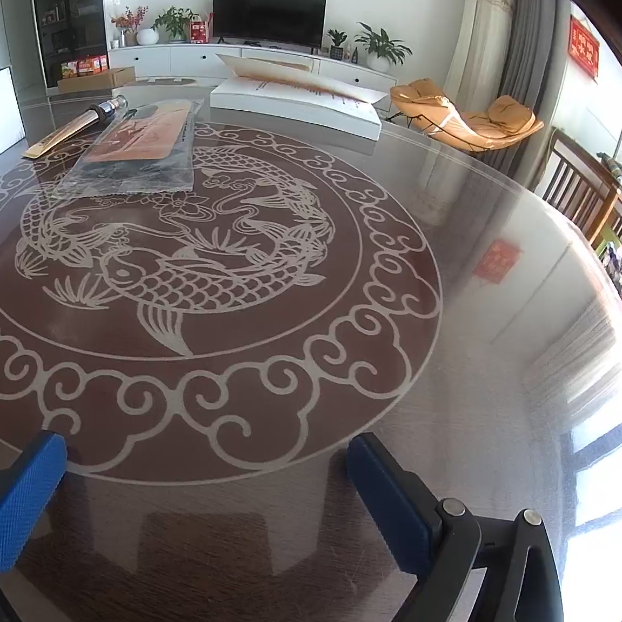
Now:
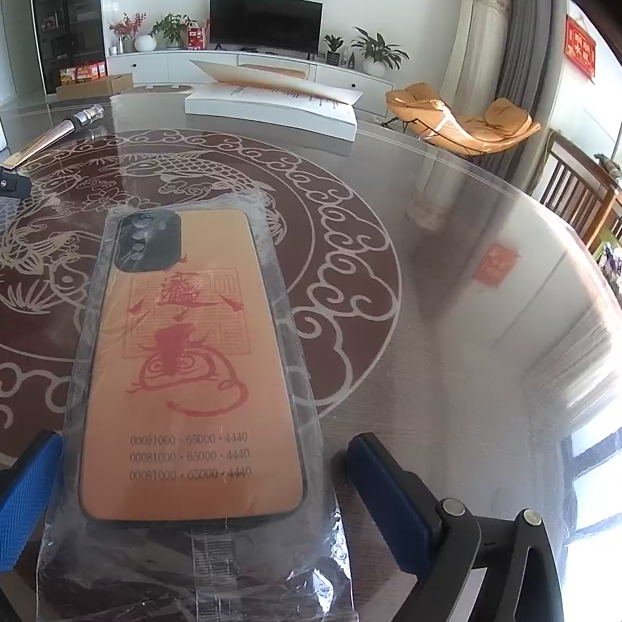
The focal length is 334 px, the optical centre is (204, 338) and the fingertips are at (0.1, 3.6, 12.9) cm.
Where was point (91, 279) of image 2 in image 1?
[150, 273]
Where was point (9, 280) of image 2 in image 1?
[55, 273]
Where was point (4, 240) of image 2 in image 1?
[41, 231]
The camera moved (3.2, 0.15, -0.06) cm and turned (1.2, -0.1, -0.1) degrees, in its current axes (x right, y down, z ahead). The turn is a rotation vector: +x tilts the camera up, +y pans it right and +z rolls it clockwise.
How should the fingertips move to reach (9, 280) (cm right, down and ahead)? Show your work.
Same point in image 1: (55, 273)
Lens distortion: too large to triangulate
Depth ~ 16.7 cm
Right of the camera ~ -11.2 cm
Down from the camera ~ -3.4 cm
From the fingertips = (right, down, depth) - fingertips = (-11.2, -3.4, 16.7) - (0.1, 3.6, 12.9) = (-11.3, -7.0, 3.8) cm
Between the fingers? no
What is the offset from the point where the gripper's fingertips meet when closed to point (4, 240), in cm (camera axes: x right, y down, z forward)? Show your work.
Same point in image 1: (41, 231)
Lens distortion: too large to triangulate
Depth ~ 19.1 cm
Right of the camera ~ -13.7 cm
Down from the camera ~ -6.7 cm
From the fingertips = (right, down, depth) - fingertips = (-13.7, -6.7, 19.1) - (0.1, 3.6, 12.9) = (-13.8, -10.3, 6.2) cm
Between the fingers? no
